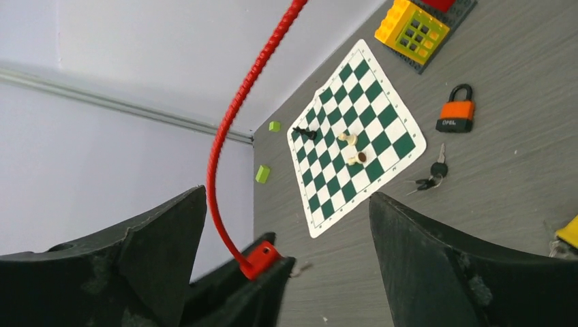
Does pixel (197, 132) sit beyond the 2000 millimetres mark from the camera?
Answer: no
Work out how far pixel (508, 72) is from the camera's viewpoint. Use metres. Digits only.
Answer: 0.388
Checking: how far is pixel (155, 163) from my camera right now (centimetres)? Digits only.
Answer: 91.9
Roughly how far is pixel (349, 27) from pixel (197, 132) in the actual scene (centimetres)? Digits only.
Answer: 61.9
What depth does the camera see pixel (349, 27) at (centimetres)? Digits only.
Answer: 70.2
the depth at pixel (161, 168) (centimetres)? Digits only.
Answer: 92.5
